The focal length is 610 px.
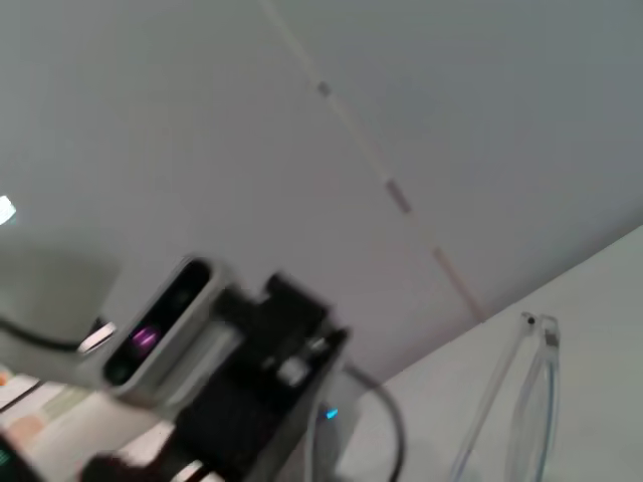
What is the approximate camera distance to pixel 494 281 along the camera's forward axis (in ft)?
2.435

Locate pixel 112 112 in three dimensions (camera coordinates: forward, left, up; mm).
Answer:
(654, 231, 139)

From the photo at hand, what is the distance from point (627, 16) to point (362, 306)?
0.436m

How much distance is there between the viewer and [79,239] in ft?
2.281

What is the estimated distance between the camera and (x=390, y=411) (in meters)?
0.689

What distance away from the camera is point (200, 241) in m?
0.709

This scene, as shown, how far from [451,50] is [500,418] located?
15.05 inches

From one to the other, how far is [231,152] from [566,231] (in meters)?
0.405

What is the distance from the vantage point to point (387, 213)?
70.9 centimetres

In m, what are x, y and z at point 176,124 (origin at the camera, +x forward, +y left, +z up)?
(0.663, 0.165, 0.129)

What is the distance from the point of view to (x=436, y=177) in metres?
0.700

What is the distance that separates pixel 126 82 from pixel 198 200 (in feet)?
0.475

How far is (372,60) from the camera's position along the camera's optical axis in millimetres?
657

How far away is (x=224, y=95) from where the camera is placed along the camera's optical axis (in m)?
0.657

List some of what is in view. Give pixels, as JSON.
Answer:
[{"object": "clear glasses", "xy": [521, 403]}]
